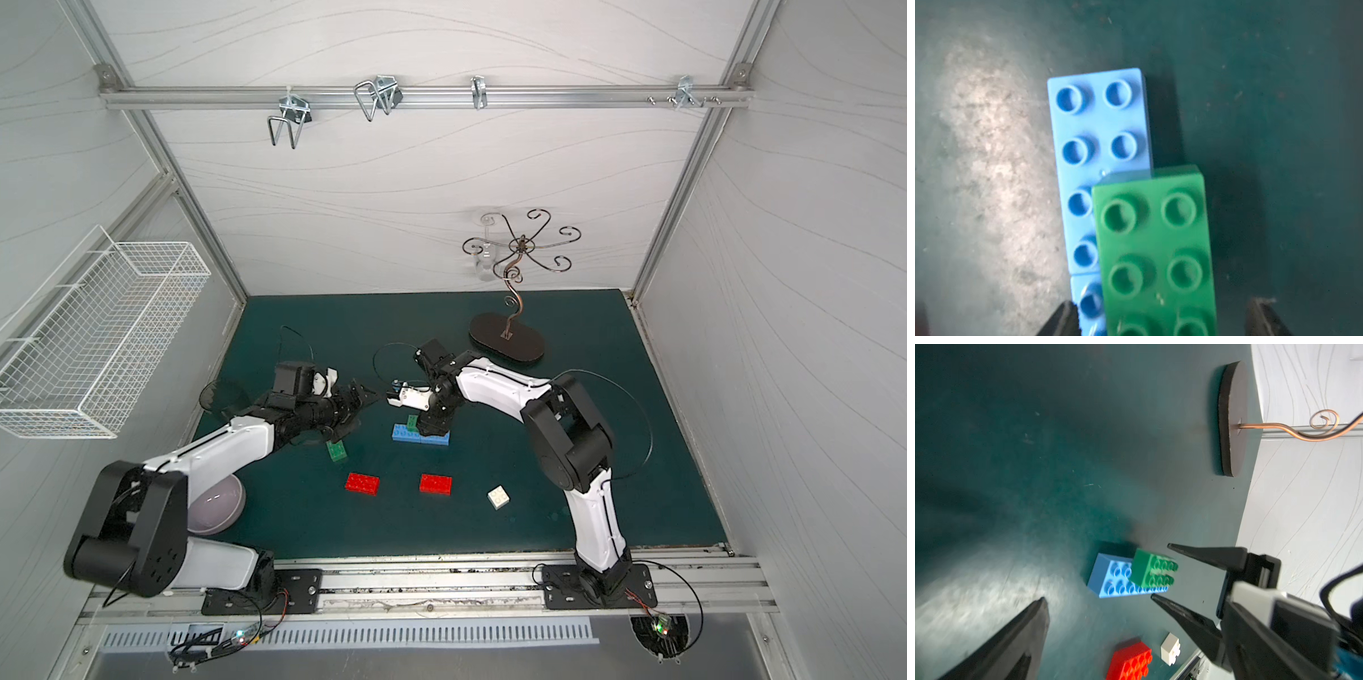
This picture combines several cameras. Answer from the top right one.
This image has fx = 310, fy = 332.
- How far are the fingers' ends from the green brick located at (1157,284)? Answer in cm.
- 1.6 cm
